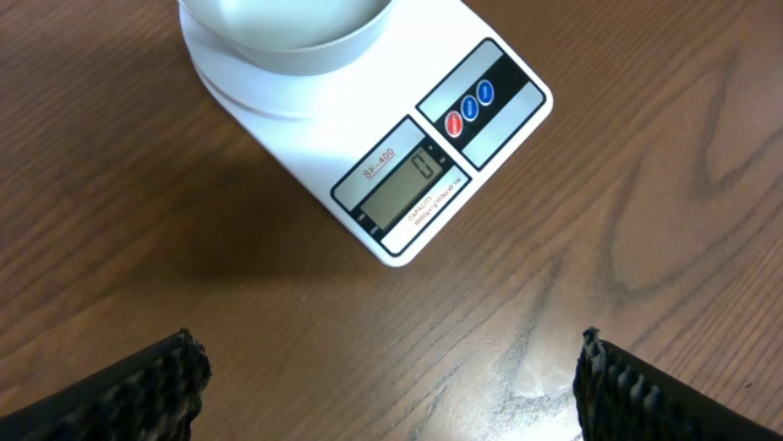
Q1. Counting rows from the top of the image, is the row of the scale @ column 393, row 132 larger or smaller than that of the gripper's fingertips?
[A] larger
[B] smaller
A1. B

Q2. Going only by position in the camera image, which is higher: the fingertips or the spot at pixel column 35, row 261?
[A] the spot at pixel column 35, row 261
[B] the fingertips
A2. A

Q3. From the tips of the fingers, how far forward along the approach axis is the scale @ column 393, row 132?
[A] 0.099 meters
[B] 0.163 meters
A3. B

